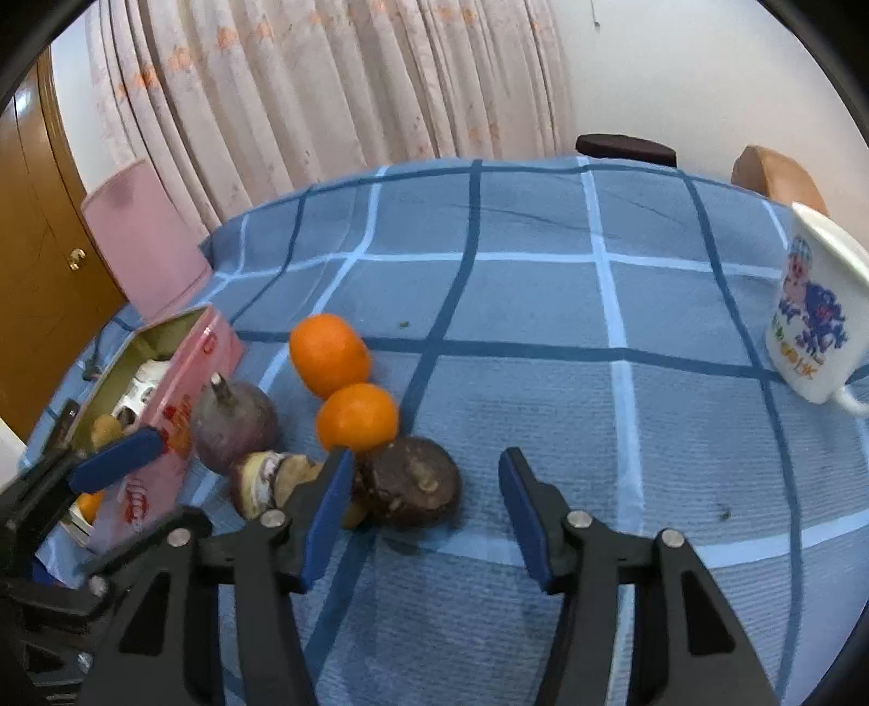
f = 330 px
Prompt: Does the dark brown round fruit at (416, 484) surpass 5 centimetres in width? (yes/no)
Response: no

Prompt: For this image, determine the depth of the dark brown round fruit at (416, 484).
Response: 113 millimetres

